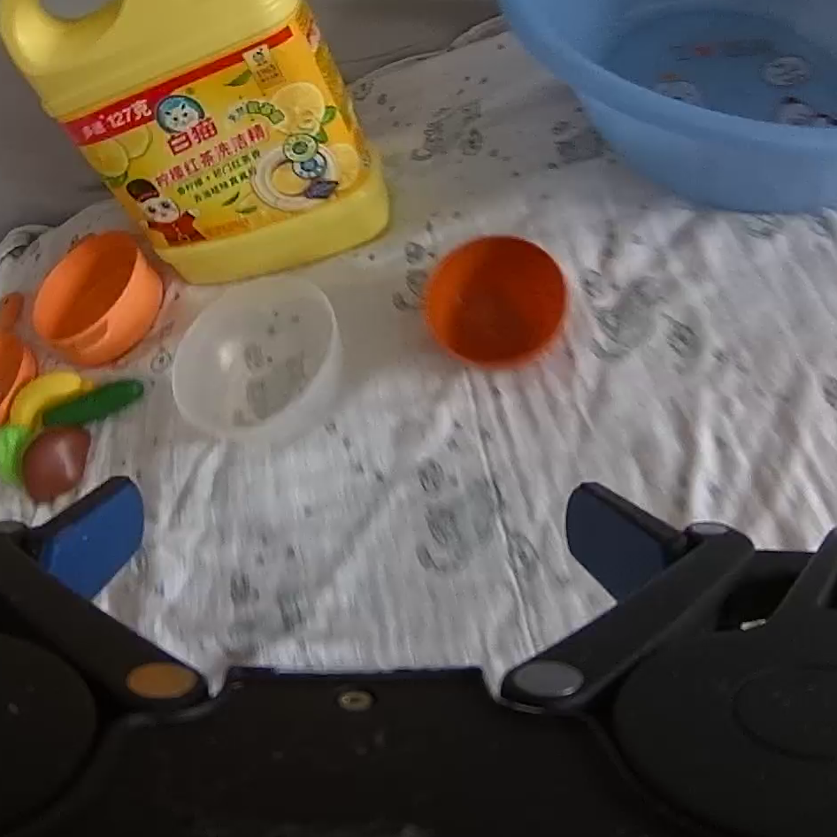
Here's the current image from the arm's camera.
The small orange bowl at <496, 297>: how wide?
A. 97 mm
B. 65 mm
B.

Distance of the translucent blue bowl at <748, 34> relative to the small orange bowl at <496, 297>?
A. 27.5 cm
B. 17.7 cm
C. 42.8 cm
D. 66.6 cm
A.

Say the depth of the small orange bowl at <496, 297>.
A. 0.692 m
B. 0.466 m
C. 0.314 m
C.

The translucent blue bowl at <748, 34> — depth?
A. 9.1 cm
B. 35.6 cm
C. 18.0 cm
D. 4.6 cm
B.

